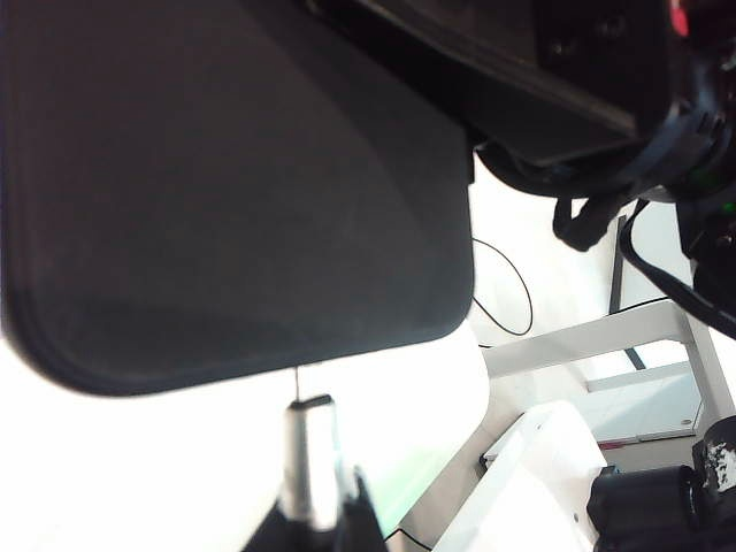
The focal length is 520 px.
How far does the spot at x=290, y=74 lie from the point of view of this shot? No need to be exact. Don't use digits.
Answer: Eighty-six millimetres.
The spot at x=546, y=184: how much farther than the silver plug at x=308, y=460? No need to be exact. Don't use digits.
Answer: Seventy-one millimetres.
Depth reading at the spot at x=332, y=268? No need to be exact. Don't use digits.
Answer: Eighty-seven millimetres.
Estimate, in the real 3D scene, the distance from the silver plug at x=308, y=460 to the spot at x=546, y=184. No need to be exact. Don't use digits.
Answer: One hundred nine millimetres.
